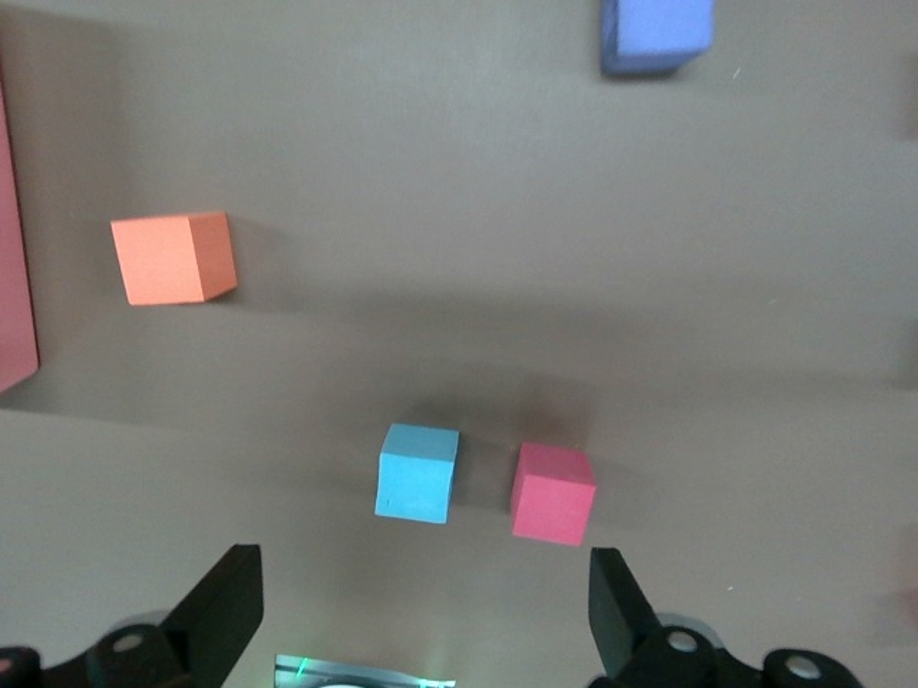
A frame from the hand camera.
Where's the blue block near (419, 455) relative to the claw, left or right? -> left
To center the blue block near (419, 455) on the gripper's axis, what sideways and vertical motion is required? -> 2.6 cm to the left; 4.9 cm down
